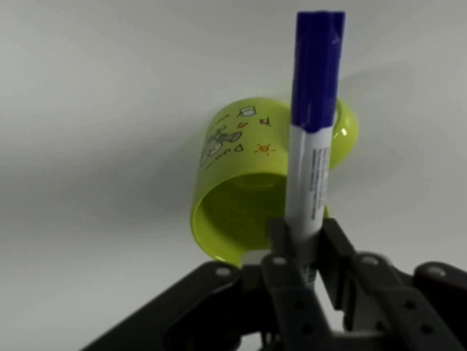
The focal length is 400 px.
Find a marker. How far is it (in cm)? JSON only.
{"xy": [320, 25], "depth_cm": 12.0}
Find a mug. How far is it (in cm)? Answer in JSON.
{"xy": [243, 162], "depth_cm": 22.7}
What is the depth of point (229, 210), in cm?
29.9
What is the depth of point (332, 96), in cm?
13.2
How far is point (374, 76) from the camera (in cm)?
28.2
